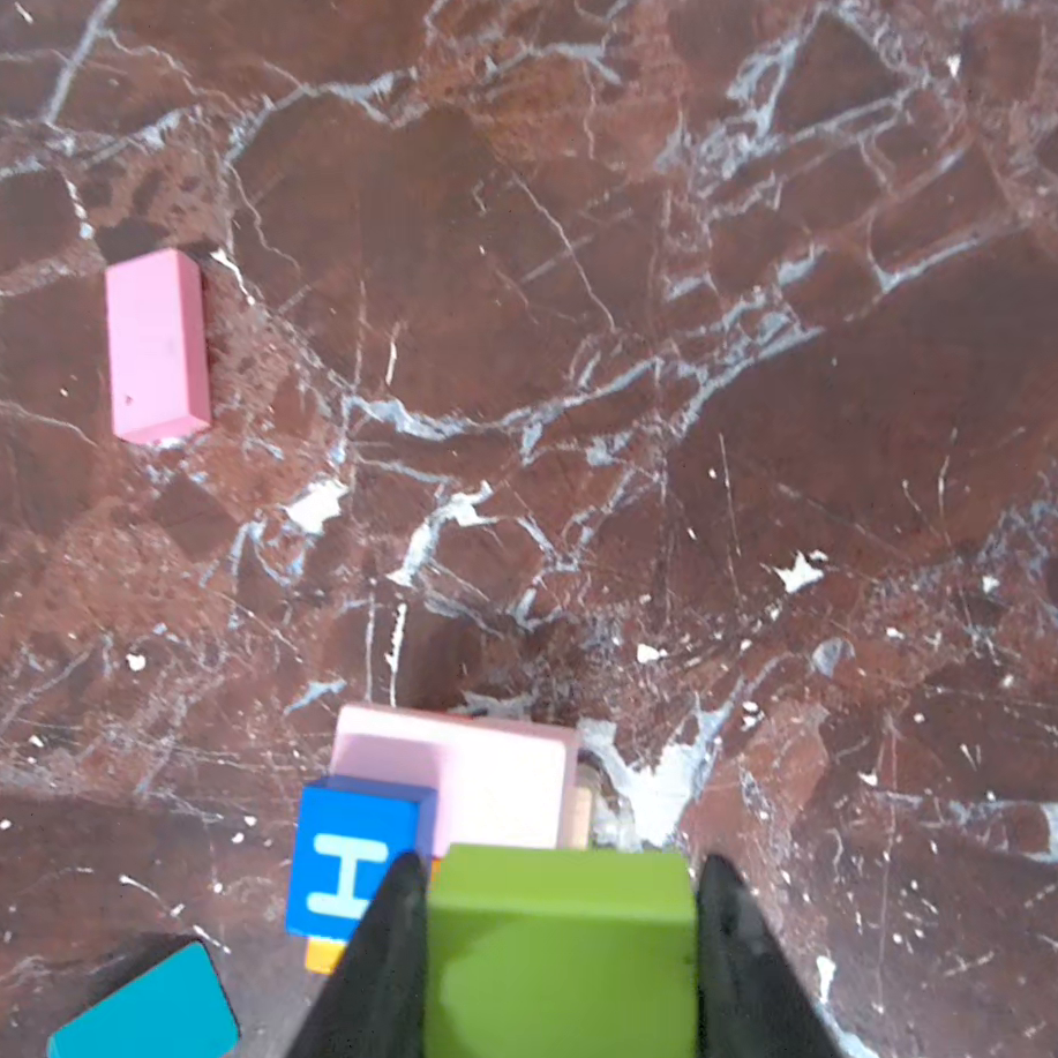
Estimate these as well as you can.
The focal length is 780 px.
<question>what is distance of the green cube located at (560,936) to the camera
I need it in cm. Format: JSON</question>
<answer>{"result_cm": 8.0}</answer>
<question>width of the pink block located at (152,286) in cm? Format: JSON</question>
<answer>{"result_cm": 3.3}</answer>
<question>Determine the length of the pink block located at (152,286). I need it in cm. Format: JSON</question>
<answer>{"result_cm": 6.4}</answer>
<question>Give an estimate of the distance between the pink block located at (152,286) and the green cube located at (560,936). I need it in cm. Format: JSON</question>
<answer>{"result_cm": 26.4}</answer>
